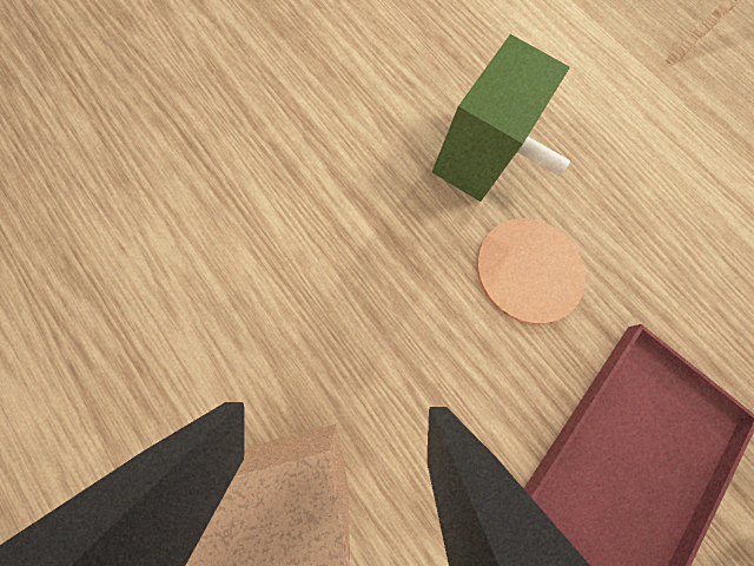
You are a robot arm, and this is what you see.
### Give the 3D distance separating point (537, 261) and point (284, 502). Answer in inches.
9.6

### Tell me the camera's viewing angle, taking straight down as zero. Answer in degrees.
17

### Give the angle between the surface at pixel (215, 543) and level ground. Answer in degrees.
0

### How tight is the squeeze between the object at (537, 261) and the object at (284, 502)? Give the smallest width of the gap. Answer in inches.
5.7

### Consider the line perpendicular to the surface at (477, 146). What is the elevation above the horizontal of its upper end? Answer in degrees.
0

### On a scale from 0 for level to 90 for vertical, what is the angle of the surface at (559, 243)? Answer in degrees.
0

